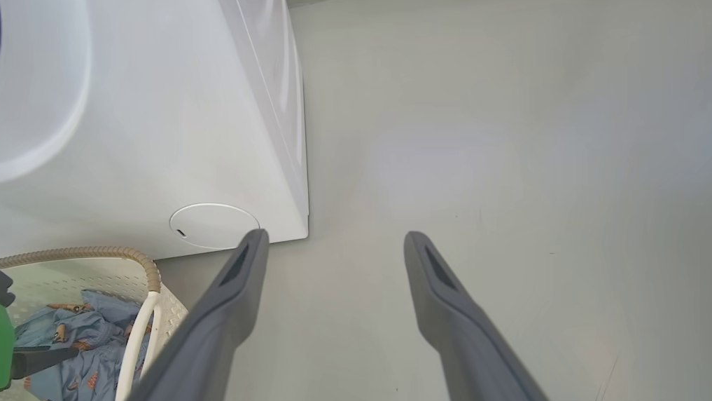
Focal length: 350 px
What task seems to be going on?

The robot seems to be doing a laundry task.

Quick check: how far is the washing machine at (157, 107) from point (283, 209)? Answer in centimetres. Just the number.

18.7

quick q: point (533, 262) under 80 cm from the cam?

Yes.

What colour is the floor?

The floor is grey.

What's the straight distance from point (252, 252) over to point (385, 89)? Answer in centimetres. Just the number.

60.8

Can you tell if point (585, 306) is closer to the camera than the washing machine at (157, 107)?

No.

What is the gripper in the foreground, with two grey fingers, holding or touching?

Nothing, its fingers are open and empty.

